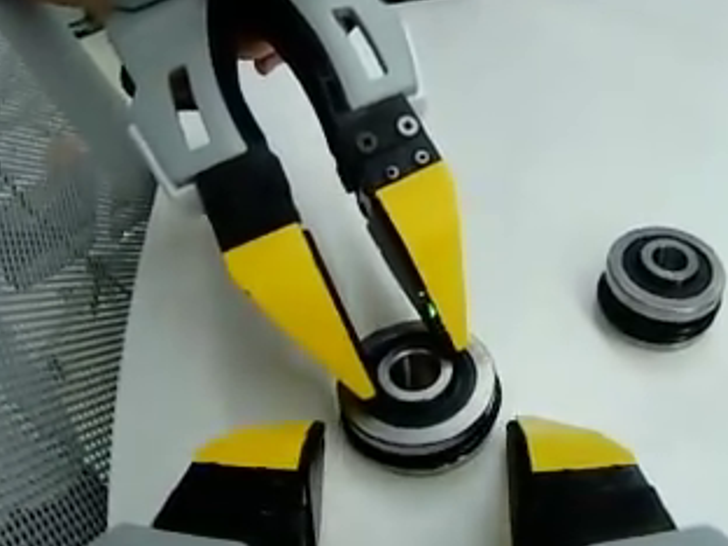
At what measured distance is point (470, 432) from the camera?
11.9cm

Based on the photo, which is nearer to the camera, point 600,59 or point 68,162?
point 68,162

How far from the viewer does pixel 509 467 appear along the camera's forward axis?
0.371 feet

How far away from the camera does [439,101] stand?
304mm

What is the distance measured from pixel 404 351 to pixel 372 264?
0.066 metres

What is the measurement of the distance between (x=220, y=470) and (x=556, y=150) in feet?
0.722

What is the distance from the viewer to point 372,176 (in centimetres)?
12.6

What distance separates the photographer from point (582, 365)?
0.140 metres

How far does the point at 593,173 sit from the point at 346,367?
0.163 m

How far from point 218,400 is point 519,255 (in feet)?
0.396

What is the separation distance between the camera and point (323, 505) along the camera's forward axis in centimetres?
12.2

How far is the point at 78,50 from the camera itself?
26.0 centimetres

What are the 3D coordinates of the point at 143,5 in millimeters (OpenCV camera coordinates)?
(-64, -72, 114)

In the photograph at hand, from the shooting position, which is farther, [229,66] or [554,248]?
[554,248]

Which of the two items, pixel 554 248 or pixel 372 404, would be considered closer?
pixel 372 404

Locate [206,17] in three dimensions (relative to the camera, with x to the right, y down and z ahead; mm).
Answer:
(-45, -69, 120)

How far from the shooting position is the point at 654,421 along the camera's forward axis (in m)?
0.119

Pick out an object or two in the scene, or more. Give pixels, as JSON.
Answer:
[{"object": "black rubber ring", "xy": [423, 442]}]
